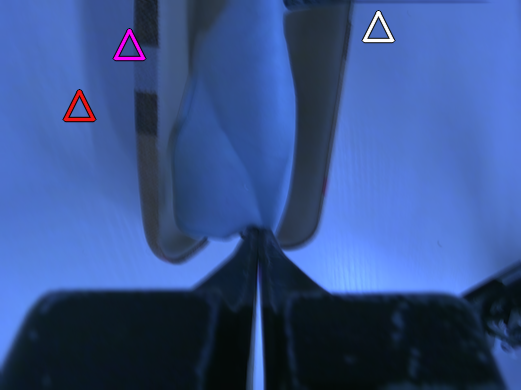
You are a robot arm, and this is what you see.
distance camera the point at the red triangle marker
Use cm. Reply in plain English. 15.2 cm from the camera.
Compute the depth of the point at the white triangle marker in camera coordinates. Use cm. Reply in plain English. 20.9 cm or so.
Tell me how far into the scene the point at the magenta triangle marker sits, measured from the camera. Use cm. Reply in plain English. I'd estimate 15.3 cm.
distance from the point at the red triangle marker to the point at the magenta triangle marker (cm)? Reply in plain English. ~3.8 cm
